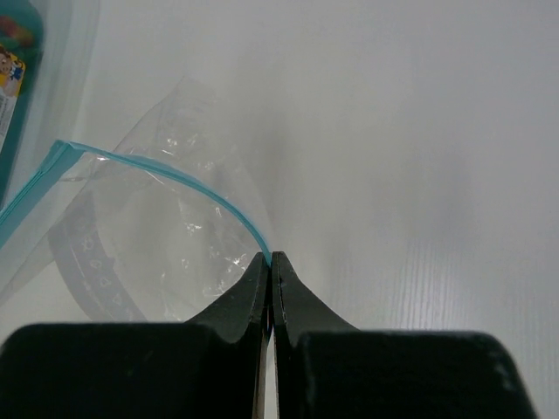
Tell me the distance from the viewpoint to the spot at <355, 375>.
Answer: That's 3.1 centimetres.
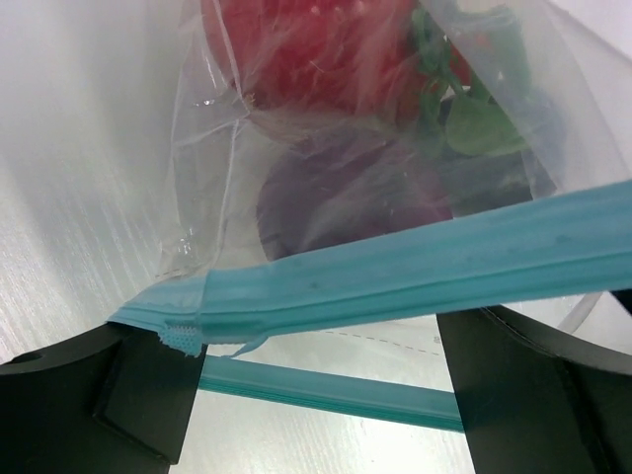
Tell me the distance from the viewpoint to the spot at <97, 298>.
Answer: That's 15.7 centimetres.
